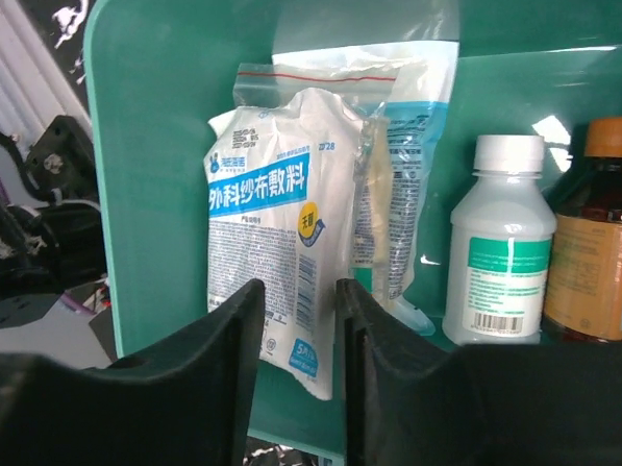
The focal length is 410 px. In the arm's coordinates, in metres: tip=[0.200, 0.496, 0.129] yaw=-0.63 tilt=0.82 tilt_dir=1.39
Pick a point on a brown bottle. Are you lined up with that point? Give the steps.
Brown bottle: pixel (599, 295)
Where the gripper would land if it went straight down: (306, 281)
Gap right in the image: about 0.106 m
Gap up in the image: about -0.007 m
Image right, in the arm's axes = (cos(yaw), sin(yaw)) = (cos(-0.63), sin(-0.63)) = (0.808, -0.589)
Image up, in the arm's axes = (-sin(yaw), cos(yaw)) = (0.589, 0.808)
Move = gap right * image right + gap up * image up = 0.106 * (0.808, -0.589) + (-0.007) * (0.589, 0.808) = (0.082, -0.068) m
Goal = tip + move = (0.200, 0.496) + (0.082, -0.068) = (0.282, 0.428) m
Distance to move = sqrt(0.082^2 + (-0.068)^2) = 0.107 m
Lined up (within 0.02 m)? 0.107 >= 0.02, so no
